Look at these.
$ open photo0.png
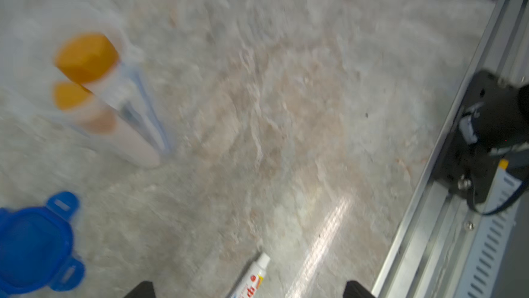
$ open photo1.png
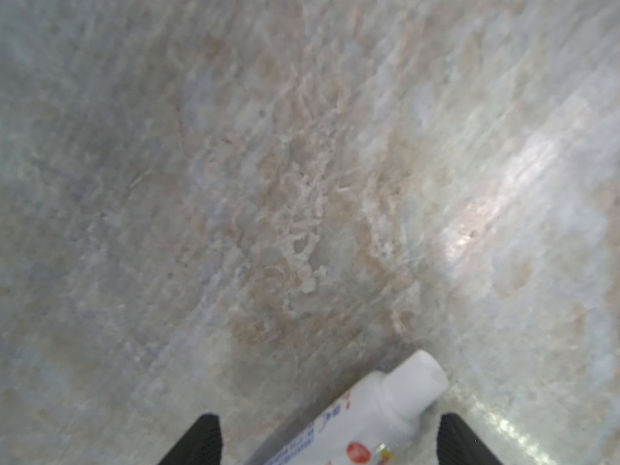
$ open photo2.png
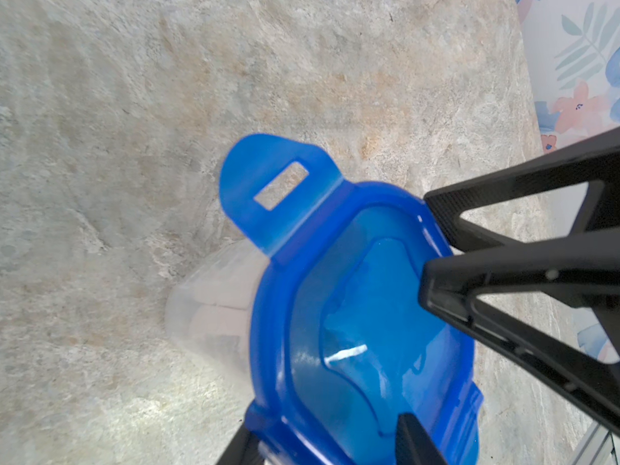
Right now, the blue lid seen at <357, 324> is 2.7cm from the gripper tips.
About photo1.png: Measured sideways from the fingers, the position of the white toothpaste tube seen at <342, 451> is 0.3cm right.
